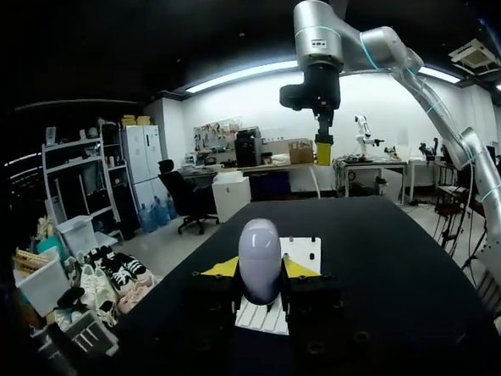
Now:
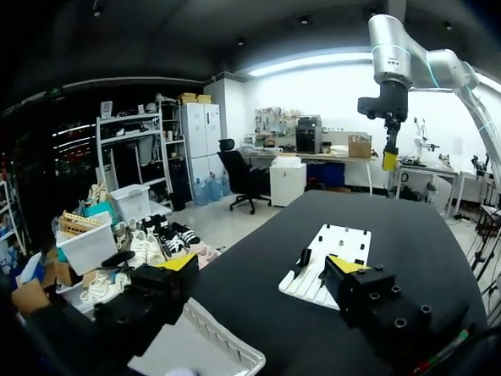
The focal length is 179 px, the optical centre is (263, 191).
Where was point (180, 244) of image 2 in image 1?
[127, 275]
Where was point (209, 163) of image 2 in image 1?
[152, 186]
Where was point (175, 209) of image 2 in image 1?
[125, 238]
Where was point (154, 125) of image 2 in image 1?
[96, 151]
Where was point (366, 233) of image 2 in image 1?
[314, 240]
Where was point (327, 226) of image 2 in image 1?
hidden
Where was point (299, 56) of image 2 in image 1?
[237, 69]
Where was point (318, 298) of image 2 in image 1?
[266, 326]
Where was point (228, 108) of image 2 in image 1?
[168, 129]
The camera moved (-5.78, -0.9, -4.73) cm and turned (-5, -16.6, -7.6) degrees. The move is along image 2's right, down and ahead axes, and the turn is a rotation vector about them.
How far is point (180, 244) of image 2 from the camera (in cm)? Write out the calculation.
Same point in image 1: (127, 275)
Lens distortion: too large to triangulate
Depth by eye ≈ 81.3 cm
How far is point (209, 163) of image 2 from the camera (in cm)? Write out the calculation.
Same point in image 1: (152, 186)
Lens distortion: too large to triangulate
Depth by eye ≈ 345.1 cm
